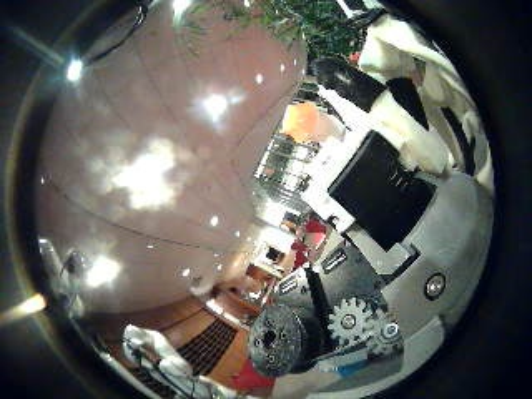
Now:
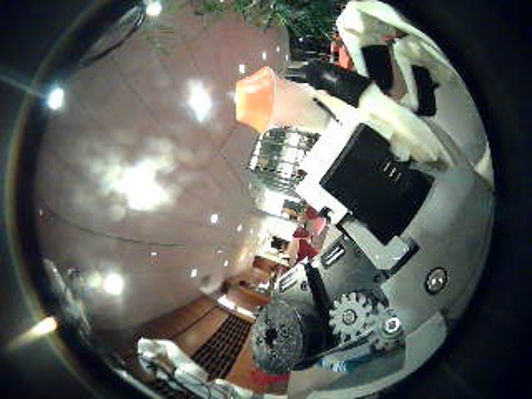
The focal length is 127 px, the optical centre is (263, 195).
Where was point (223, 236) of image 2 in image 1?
[220, 240]
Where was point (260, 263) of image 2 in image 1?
[253, 272]
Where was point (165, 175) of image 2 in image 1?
[174, 171]
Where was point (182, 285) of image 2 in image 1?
[173, 282]
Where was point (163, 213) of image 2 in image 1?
[165, 208]
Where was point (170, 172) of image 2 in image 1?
[179, 169]
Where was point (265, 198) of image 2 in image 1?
[266, 208]
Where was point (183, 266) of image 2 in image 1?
[177, 264]
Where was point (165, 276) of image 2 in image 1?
[157, 271]
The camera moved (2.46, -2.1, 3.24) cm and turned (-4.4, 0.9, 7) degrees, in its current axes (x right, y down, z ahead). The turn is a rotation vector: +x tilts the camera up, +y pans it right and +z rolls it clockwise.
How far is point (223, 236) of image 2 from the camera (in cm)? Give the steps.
In image 1: (220, 240)
Lens distortion: small
Without the rotation = (220, 240) rotated by (4.4, -0.9, -7) degrees = (224, 234)
Parallax in y = 234 − 236 = -2 px, too small to triangulate
Depth by eye ≈ 375.1 cm
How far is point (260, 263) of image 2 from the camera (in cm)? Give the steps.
In image 1: (253, 272)
Lens distortion: too large to triangulate
Depth by eye ≈ 540.0 cm
